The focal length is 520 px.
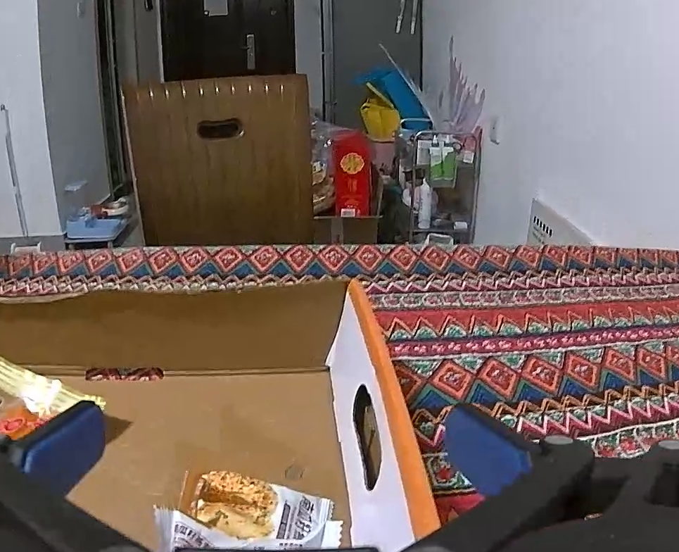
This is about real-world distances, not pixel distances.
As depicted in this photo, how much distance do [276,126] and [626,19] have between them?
2.565 ft

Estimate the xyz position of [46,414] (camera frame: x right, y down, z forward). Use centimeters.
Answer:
(-16.9, 8.2, 26.4)

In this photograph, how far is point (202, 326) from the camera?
0.34 metres

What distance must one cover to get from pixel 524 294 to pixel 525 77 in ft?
3.87

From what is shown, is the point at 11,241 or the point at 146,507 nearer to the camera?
the point at 146,507

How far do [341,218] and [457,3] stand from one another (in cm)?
113.0

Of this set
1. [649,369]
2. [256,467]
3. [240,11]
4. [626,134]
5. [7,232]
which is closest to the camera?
[256,467]

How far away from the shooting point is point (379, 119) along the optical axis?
2.45 metres

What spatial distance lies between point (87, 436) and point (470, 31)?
210.6cm

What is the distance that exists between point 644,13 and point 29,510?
43.83 inches

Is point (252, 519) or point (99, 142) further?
point (99, 142)

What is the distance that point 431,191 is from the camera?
1.94m

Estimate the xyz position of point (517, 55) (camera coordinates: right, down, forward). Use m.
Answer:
(0.563, -0.673, 1.452)

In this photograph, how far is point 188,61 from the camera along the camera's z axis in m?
4.26

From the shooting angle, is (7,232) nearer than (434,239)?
No

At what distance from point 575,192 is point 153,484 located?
46.94 inches

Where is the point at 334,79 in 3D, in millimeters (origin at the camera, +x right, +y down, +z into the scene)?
(-10, -1083, 2756)

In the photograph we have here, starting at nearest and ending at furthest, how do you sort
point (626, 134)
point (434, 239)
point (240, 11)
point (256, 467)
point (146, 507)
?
point (146, 507) → point (256, 467) → point (626, 134) → point (434, 239) → point (240, 11)

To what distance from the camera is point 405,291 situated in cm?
47.8

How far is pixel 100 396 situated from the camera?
31.9 cm

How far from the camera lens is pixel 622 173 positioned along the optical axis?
967 millimetres

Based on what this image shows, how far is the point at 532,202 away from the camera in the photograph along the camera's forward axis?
141.1cm

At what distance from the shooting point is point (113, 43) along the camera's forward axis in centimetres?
318.6
